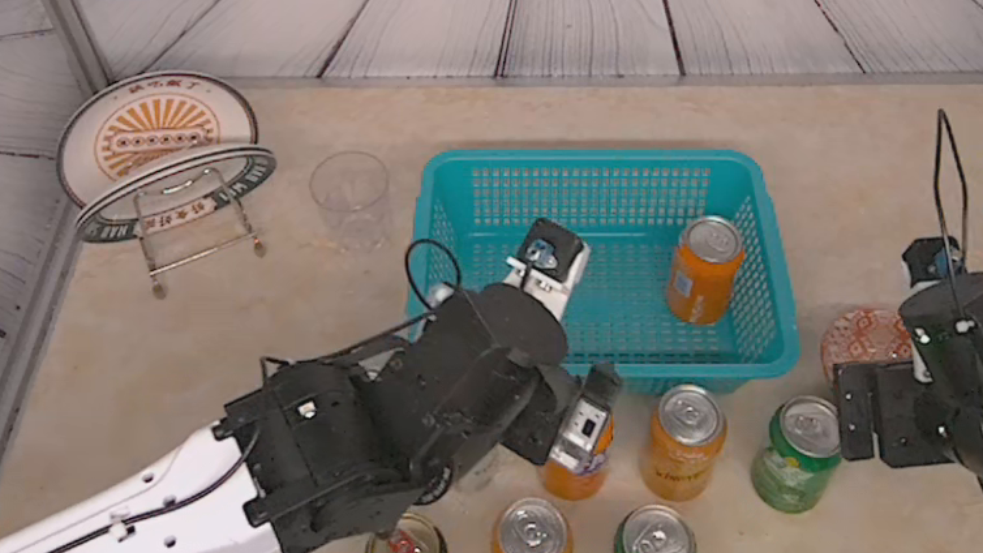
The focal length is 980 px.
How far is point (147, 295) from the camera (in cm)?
103.1
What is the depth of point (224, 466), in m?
0.47
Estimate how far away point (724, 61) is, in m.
1.25
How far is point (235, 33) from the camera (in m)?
1.22
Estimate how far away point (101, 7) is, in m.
1.18
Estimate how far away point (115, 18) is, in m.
1.20
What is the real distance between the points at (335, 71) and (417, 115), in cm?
13.6
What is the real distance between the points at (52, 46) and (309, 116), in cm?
31.3
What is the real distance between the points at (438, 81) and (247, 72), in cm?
24.7
